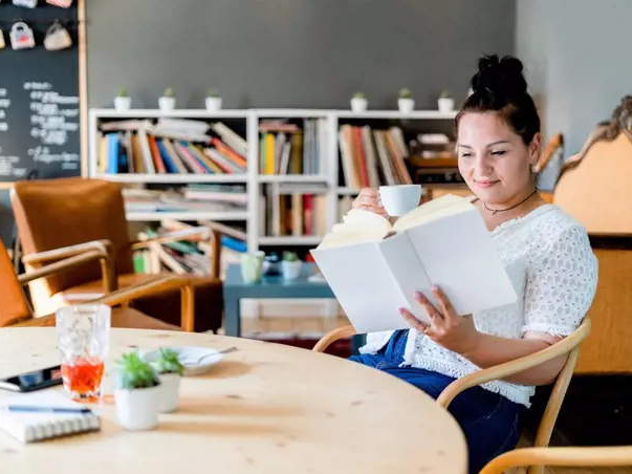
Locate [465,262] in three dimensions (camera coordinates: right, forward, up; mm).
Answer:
(214, 1271, -37)

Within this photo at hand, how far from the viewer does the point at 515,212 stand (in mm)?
1781

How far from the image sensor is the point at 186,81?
503 cm

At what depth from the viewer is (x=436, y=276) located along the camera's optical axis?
1306 mm

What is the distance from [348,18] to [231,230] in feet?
4.52

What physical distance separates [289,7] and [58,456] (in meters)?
4.29

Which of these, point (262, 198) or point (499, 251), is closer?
point (499, 251)

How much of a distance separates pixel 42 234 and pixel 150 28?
1912 mm

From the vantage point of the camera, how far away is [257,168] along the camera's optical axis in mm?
4888

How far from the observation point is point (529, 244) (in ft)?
5.46

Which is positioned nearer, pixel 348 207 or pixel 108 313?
pixel 108 313

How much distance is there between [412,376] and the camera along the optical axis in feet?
5.38

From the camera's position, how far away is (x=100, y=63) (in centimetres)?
498

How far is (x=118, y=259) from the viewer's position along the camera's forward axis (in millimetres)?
3817

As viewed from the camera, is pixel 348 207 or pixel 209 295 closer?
pixel 209 295

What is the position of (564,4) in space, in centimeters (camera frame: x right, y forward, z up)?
(122, 435, 114)

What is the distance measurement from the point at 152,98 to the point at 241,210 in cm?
82

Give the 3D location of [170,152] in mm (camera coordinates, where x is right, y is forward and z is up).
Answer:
(-797, 4870, 462)

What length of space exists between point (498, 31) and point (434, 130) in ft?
2.22

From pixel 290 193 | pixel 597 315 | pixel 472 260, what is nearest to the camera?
pixel 472 260

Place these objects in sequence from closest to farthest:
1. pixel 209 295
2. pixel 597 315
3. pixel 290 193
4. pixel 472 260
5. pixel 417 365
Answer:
pixel 472 260 < pixel 417 365 < pixel 597 315 < pixel 209 295 < pixel 290 193

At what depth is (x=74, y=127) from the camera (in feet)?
16.5

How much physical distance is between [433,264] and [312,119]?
12.3 ft
